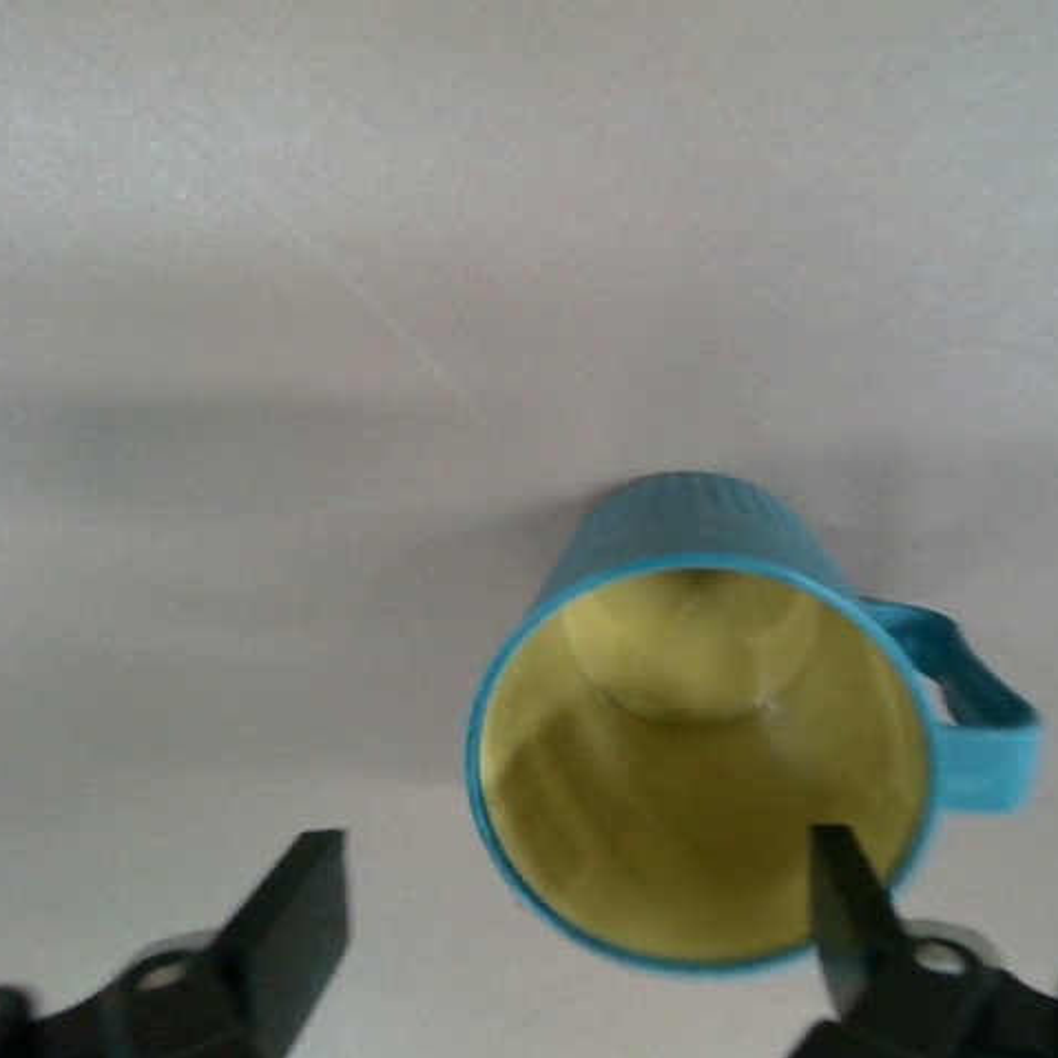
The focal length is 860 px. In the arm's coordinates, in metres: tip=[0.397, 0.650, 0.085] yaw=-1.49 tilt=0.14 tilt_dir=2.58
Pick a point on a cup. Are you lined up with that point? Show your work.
Cup: pixel (696, 698)
Going straight down, the gripper lands at: (614, 692)
Error right in the picture ≈ 0.022 m
Error up in the picture ≈ -0.003 m
Picture right, in the arm's axes = (cos(yaw), sin(yaw)) = (cos(-1.49), sin(-1.49)) = (0.081, -0.997)
Picture up, in the arm's axes = (-sin(yaw), cos(yaw)) = (0.997, 0.081)
Move = error right × picture right + error up × picture up = 0.022 × (0.081, -0.997) + (-0.003) × (0.997, 0.081) = (-0.001, -0.022) m
New position = tip + move = (0.397, 0.650) + (-0.001, -0.022) = (0.396, 0.628) m
Length of the move = √((-0.001)² + (-0.022)²) = 0.022 m
Lined up (within 0.02 m)? 0.022 ≥ 0.02, so no
